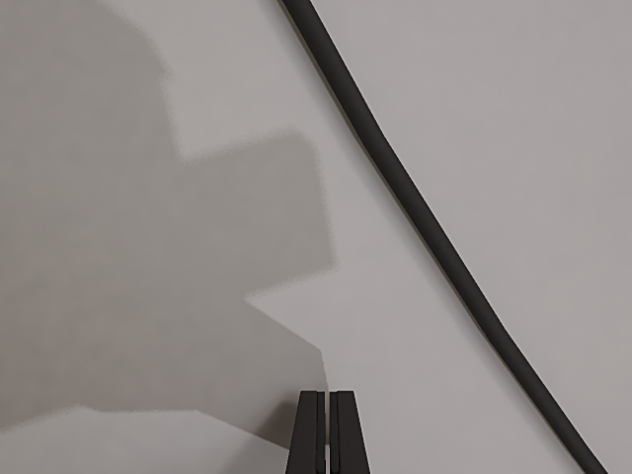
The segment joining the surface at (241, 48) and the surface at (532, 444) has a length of 13.4 centimetres.
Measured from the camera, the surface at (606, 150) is 13.1 centimetres away.
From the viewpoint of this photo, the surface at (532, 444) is 14.3 centimetres away.
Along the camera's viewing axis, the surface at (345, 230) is 12.0 centimetres out.
